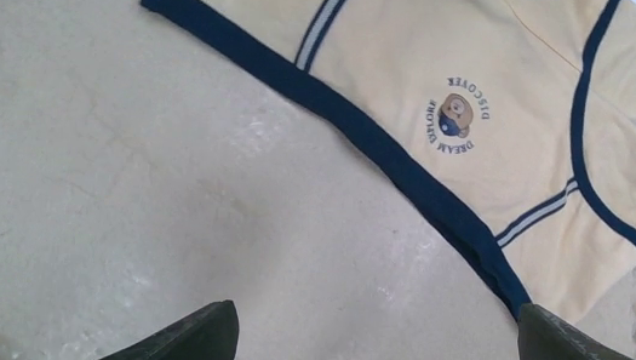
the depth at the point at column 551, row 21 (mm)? 284 millimeters.
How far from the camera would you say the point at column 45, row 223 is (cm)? 24.2 centimeters.
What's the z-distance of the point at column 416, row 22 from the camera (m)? 0.270 meters.
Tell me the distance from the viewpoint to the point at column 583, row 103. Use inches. 11.3 inches.
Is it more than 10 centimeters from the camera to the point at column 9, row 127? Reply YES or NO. YES.
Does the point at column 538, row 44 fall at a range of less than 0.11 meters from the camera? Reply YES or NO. NO.
